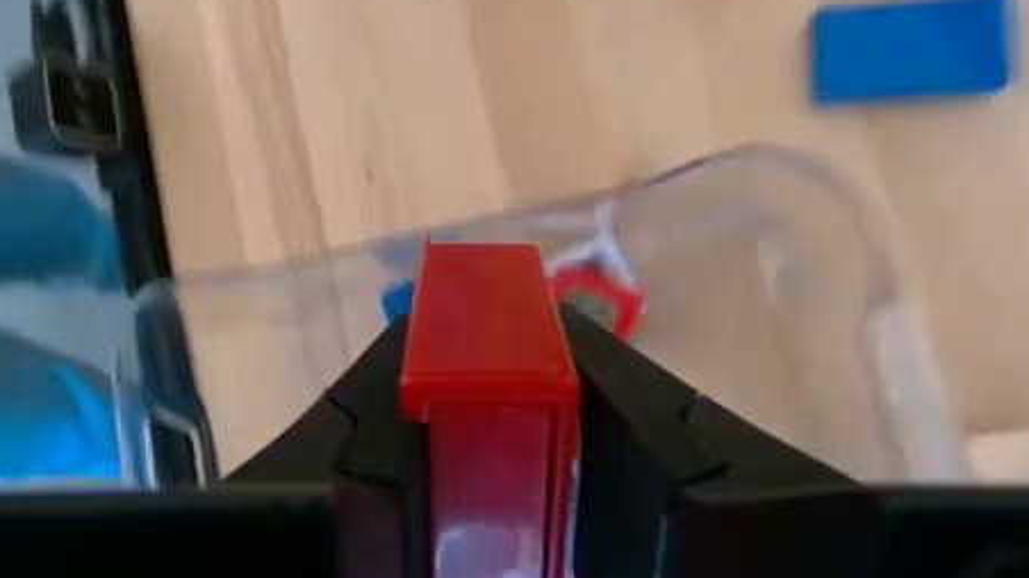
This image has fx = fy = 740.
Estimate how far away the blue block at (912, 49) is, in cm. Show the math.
Real size ~ 3.5 cm
Edges: (908, 3), (918, 98)
Apparent size = sqrt((918 - 908)**2 + (98 - 3)**2) = 96 px
Distance = focal length * real size / apparent size = 740 * 3.5 / 96 = 27.0 cm
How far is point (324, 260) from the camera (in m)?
0.364
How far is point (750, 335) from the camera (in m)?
0.295
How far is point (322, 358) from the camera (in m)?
0.362
